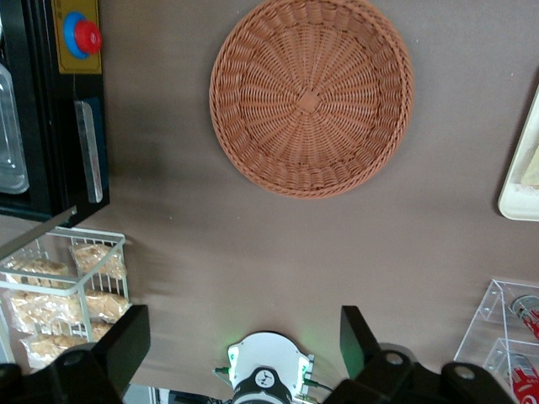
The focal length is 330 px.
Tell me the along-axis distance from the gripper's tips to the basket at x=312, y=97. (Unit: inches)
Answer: 14.7
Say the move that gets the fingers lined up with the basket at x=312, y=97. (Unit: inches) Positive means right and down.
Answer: 3.0, -6.4
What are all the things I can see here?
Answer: There's a round woven basket, a white wire rack of bagged food, a black appliance with a red button, a clear holder with red cans, a white tray, a white robot part and dark gripper fingers.
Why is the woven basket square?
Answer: The woven basket isn't square; it's round.
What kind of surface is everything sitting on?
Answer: The things are on a plain, smooth greyish-brown surface.
